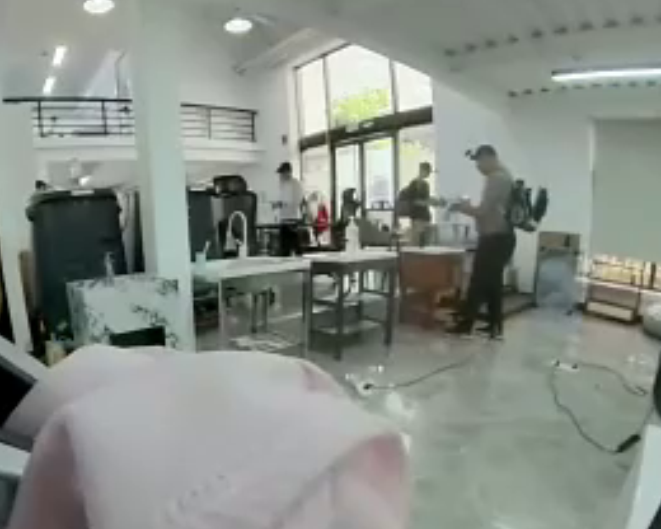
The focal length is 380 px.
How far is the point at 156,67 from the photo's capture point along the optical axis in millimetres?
1994

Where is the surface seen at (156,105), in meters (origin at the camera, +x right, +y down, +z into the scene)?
(-0.912, -0.939, 1.996)

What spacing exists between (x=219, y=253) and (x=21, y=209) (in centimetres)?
135.8

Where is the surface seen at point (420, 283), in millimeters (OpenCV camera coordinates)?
(916, 180, 4096)

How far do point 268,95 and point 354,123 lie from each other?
1.44 meters

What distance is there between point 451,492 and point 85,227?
2.35 m

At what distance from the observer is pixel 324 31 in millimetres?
3156

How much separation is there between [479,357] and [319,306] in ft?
4.52

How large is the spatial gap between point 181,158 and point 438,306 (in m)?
3.06

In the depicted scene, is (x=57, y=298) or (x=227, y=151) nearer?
(x=57, y=298)

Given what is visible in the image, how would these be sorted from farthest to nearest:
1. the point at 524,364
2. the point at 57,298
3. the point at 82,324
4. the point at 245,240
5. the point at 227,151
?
the point at 227,151 → the point at 524,364 → the point at 245,240 → the point at 57,298 → the point at 82,324

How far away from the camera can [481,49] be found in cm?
418.6

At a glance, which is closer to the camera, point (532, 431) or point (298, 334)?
point (532, 431)

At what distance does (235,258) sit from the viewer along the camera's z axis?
2.78 m

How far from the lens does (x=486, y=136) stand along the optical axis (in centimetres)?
544.1

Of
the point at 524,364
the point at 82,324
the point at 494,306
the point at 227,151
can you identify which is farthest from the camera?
the point at 227,151

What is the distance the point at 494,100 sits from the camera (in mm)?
5405

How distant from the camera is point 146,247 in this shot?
2.14 m

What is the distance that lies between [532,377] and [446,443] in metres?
1.32

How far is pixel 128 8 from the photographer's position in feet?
6.55

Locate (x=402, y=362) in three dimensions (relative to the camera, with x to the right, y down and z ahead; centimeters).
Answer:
(57.7, 73.0, 301.2)

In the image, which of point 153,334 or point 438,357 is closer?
point 153,334

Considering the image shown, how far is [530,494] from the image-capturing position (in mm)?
1488
